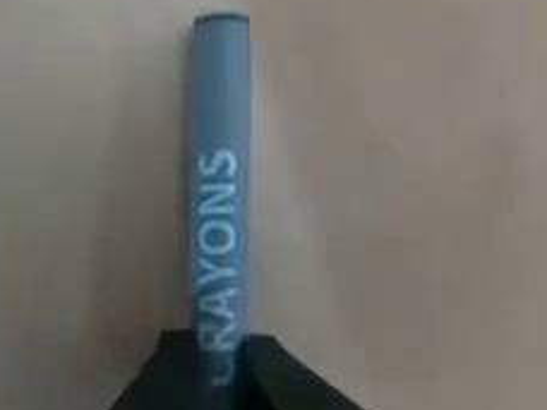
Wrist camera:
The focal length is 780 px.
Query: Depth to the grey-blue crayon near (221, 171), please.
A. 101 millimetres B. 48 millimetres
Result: A.
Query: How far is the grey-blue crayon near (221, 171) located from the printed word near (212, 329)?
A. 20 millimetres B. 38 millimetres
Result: A.
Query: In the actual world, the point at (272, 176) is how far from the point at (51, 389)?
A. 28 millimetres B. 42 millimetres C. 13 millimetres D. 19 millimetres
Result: B.
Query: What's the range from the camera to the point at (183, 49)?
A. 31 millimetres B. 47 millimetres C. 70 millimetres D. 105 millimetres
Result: D.
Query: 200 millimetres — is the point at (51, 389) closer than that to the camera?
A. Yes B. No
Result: A.
